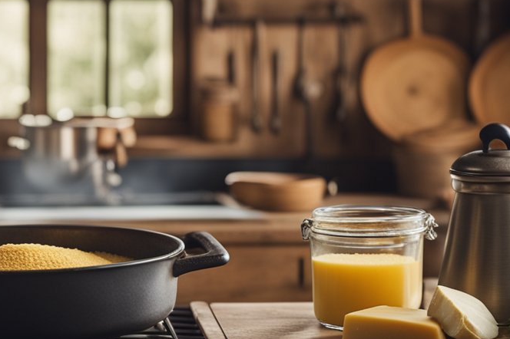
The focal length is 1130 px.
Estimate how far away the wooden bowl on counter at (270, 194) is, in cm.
345.5
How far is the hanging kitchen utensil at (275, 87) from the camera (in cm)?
405.9
